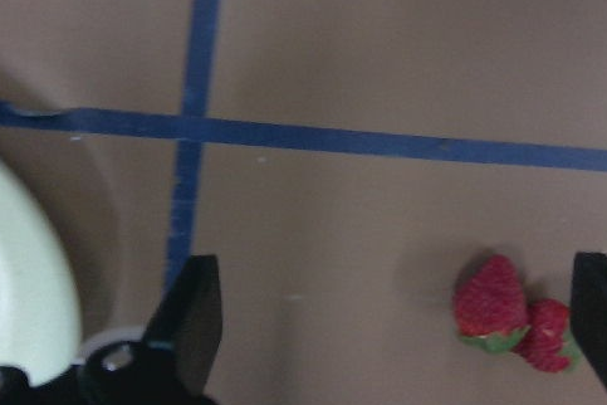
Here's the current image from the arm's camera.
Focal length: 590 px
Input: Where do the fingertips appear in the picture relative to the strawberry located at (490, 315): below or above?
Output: Above
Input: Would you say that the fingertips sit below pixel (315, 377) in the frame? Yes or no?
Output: No
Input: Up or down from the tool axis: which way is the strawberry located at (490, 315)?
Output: Down
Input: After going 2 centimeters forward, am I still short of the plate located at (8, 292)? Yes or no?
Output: Yes
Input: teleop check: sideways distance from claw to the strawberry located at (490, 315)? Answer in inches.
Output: Right 1.7 inches
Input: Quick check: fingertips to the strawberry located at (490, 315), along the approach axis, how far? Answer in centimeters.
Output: 7.3 centimeters
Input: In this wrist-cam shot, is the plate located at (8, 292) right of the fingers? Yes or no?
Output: No
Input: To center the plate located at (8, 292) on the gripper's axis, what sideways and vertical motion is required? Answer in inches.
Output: Left 5.6 inches, down 1.4 inches
